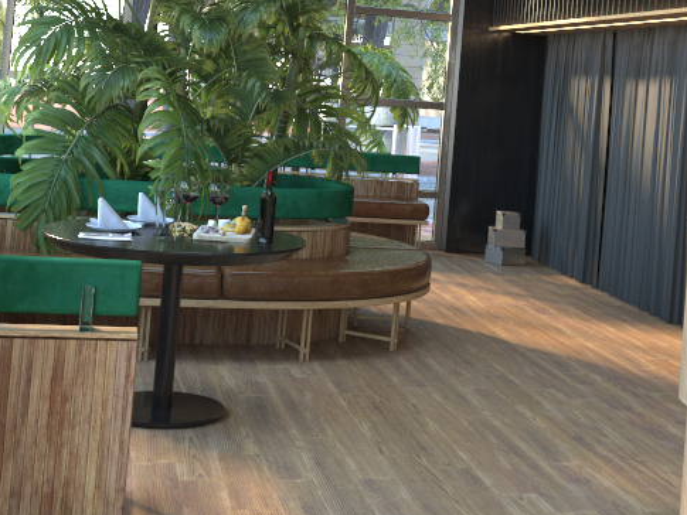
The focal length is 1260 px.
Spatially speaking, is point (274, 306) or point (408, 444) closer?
point (408, 444)

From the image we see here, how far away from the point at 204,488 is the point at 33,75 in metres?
2.92

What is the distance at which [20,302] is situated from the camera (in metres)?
3.91

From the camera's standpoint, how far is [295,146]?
738cm

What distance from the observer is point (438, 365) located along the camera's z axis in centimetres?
677

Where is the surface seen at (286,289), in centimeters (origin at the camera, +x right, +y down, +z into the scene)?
(-28, 15, 649)

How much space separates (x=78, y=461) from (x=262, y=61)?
147 inches

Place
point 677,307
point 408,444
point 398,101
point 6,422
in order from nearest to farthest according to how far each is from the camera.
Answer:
1. point 6,422
2. point 408,444
3. point 677,307
4. point 398,101

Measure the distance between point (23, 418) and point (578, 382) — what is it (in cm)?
342

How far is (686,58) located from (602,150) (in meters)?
1.49

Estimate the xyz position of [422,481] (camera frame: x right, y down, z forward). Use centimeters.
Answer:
(30, 81, 482)

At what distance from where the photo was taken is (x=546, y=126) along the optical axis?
11.1 meters

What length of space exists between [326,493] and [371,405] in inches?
49.9

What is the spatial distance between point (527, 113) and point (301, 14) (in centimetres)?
443

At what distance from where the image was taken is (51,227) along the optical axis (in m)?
5.39

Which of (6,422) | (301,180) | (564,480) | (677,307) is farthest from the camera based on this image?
(677,307)

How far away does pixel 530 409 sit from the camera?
598cm

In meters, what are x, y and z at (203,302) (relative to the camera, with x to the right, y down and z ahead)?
(-0.69, 0.21, 6.40)

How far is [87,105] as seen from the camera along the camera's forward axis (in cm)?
689

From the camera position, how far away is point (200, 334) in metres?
6.92

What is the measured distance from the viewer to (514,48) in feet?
36.9

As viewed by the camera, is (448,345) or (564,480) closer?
(564,480)

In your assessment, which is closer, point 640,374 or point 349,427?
point 349,427
